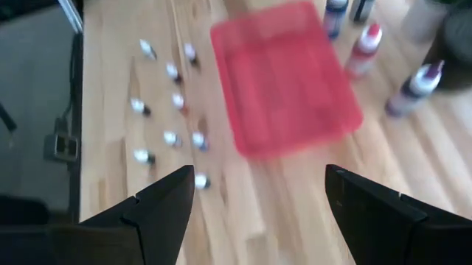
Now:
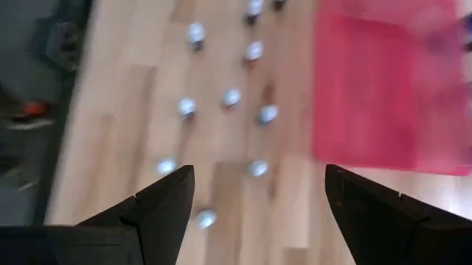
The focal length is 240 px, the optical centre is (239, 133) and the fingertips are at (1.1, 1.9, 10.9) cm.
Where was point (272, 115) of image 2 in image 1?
[209, 139]
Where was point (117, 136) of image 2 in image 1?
[109, 193]
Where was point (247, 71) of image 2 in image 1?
[184, 115]
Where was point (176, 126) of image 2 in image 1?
[145, 172]
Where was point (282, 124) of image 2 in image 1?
[218, 143]
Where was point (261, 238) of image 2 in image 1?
[225, 236]
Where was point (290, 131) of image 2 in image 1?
[225, 146]
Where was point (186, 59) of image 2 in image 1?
[142, 123]
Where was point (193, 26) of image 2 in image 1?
[134, 103]
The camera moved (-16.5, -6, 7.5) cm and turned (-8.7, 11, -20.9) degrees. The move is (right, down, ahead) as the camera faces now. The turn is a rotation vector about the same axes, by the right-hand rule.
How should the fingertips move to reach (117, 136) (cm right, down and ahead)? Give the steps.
Same point in image 1: (109, 193)
Lens distortion: small
Corrected for the turn = (109, 193) rotated by (8.7, -11, 20.9) degrees = (36, 97)
Disparity in x = 36 − 117 = -81 px
Pixels from centre = 36 − 239 = -203 px
Depth = (focal length × move right − pixels from centre × move ahead) / disparity = (240 × (-16.5) − (-203) × 7.5) / (-81) = (-3960 − (-1522.5)) / (-81) = -2437.5 / (-81) = 30.1 cm
Right of the camera = (x − centre x) × depth / focal length = (117 − 239) × 30.1 / 240 = -15.3 cm
Down from the camera = (y − centre y) × depth / focal length = (136 − 133) × 30.1 / 240 = 0.4 cm
From the fingertips = (right, down, depth) − fingertips = (-15.3, 0.4, 30.1) − (1.1, 1.9, 10.9) = (-16.4, -1.5, 19.2) cm
If I closed now, would that point be between the fingertips? no
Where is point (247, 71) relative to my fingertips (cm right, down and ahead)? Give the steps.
Same point in image 1: (184, 115)
Lens distortion: small
Corrected for the turn = (184, 115) rotated by (8.7, -11, 20.9) degrees = (149, 47)
Disparity in x = 149 − 247 = -98 px
Pixels from centre = 149 − 239 = -90 px
Depth = (focal length × move right − pixels from centre × move ahead) / disparity = (240 × (-16.5) − (-90) × 7.5) / (-98) = (-3960 − (-675)) / (-98) = -3285 / (-98) = 33.5 cm
Right of the camera ≈ 1.2 cm
Down from the camera ≈ -8.8 cm
From the fingertips = (right, down, depth) − fingertips = (1.2, -8.8, 33.5) − (1.1, 1.9, 10.9) = (0.1, -10.7, 22.6) cm
If I closed now, would that point be between the fingertips? no
